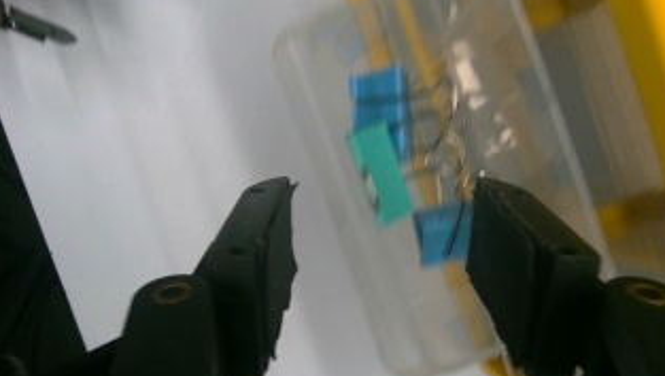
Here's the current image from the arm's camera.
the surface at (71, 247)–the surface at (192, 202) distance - 11 cm
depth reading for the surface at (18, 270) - 46 cm
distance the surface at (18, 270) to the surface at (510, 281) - 51 cm
